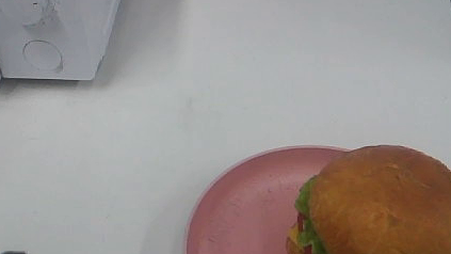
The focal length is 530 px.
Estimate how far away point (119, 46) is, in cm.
59.9
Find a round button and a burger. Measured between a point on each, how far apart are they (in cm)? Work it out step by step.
Round button: at (39, 53), depth ≈ 50.8 cm
Burger: at (386, 205), depth ≈ 29.8 cm
Offset across the image ≈ 28.2 cm
Depth offset = 50.8 - 29.8 = 21.0 cm
Straight-line distance = sqrt(offset across the image^2 + depth offset^2) = sqrt(28.2^2 + 21.0^2) = 35.2 cm
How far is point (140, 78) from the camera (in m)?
0.560
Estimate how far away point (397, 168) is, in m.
0.311
